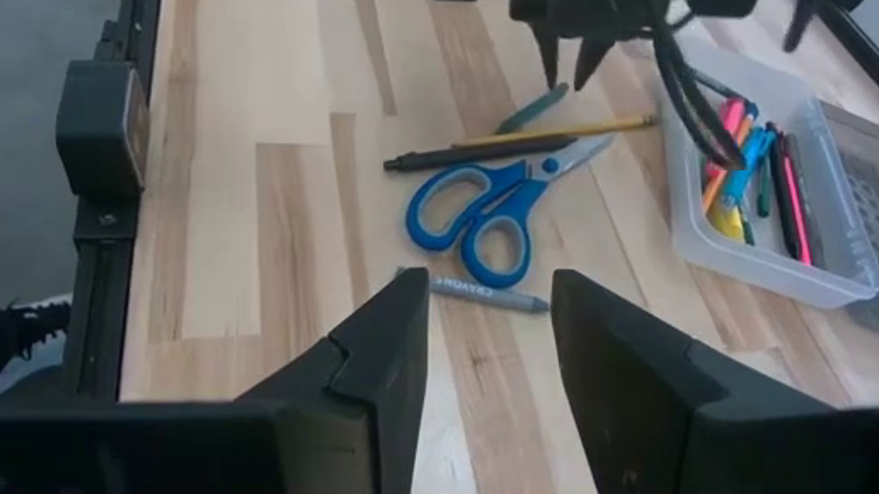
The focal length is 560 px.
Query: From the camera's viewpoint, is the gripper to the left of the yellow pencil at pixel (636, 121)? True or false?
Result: true
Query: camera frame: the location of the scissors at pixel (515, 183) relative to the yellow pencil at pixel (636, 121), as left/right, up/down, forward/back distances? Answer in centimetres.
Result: left by 10.5, down by 4.9 and back by 8.6
